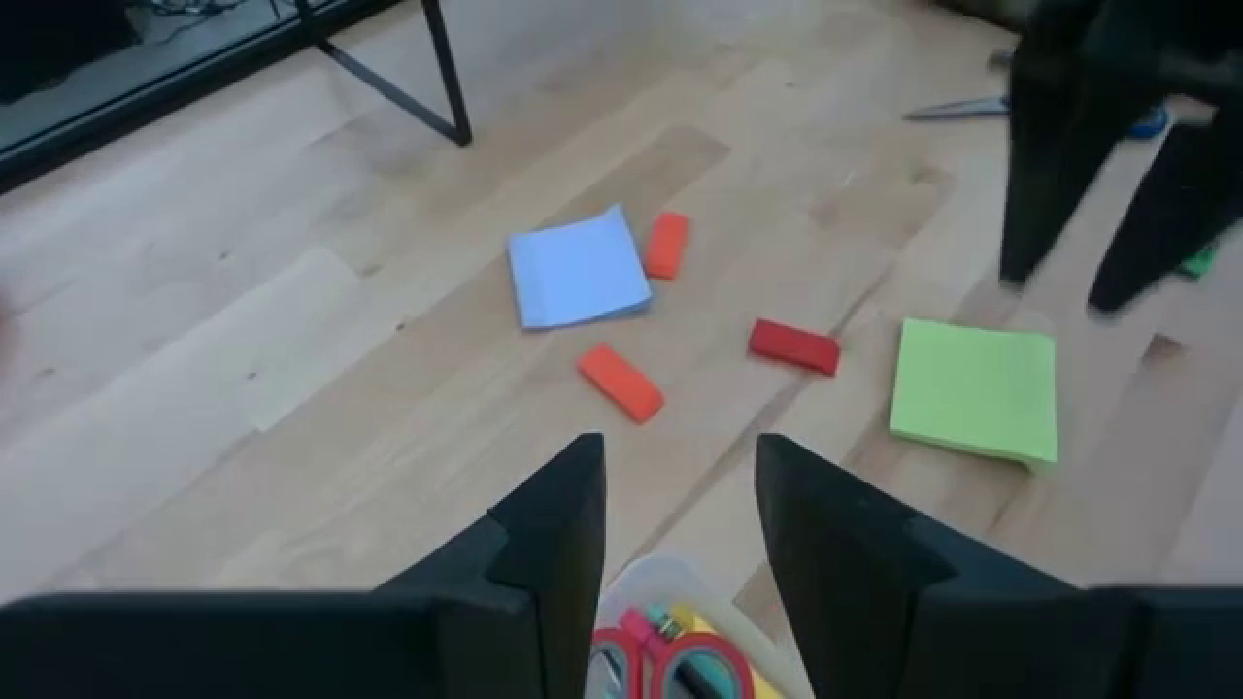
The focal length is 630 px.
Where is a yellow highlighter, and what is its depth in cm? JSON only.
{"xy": [692, 622], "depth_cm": 26.8}
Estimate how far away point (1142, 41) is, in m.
0.171
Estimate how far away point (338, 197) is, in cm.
42.6
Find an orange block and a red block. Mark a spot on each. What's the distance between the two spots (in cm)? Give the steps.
Orange block: pixel (618, 379), depth ≈ 33.9 cm
Red block: pixel (783, 342), depth ≈ 35.1 cm
Gap in the image plane ≈ 9.4 cm
Depth gap = 35.1 − 33.9 = 1.2 cm
Distance = √(gap in the image plane² + depth gap²) = √(9.4² + 1.2²) = 9.5 cm
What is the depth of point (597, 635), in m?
0.257
